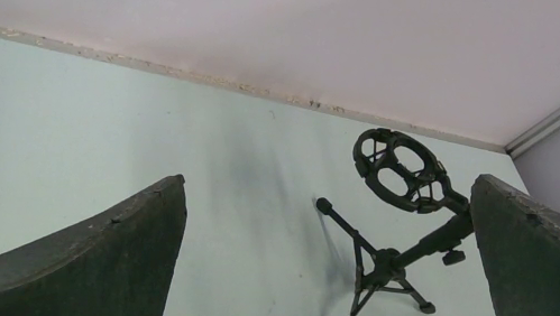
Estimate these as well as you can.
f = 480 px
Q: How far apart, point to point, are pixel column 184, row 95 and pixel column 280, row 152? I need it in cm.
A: About 13.7 centimeters
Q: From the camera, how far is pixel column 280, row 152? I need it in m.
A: About 0.624 meters
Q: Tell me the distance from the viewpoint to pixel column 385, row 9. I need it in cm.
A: About 59.6 centimeters
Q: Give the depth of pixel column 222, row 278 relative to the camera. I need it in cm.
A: About 48.9 centimeters
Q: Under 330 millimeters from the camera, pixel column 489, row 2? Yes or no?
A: No
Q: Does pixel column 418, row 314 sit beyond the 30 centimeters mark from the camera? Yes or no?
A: Yes
